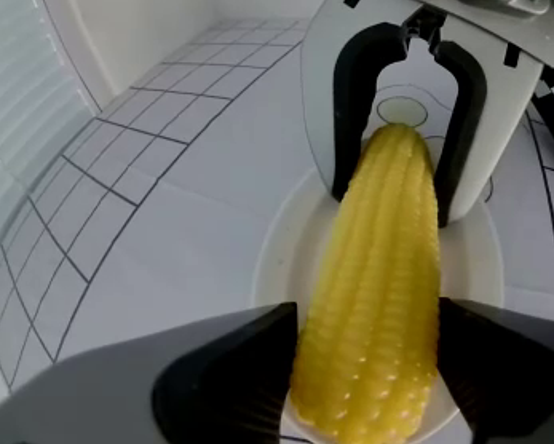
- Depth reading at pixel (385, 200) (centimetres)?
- 9.6 cm or so.
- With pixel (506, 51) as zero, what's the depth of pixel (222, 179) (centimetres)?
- About 13.5 cm further away.
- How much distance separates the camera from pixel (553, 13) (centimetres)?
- Estimated at 2.8 cm.
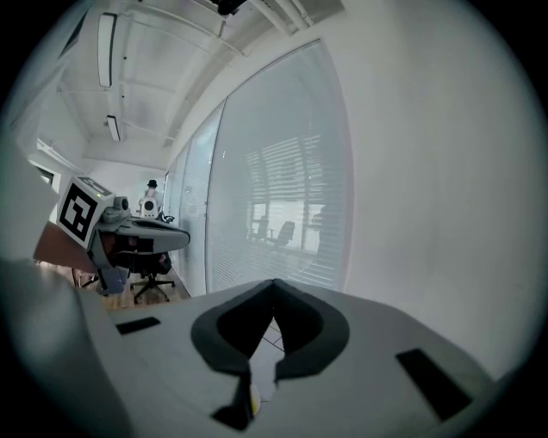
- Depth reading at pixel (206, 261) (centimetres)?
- 104.4 cm or so.
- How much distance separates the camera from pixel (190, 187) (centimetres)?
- Estimated at 136.3 cm.
